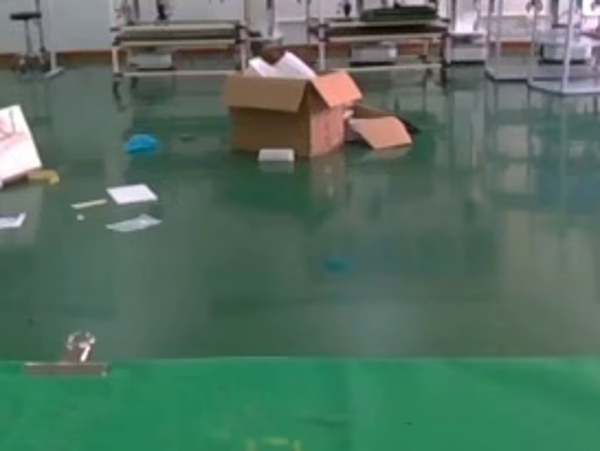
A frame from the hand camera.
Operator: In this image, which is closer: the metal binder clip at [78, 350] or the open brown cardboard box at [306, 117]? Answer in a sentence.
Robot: Between the metal binder clip at [78, 350] and the open brown cardboard box at [306, 117], the one that comes first in depth is the metal binder clip.
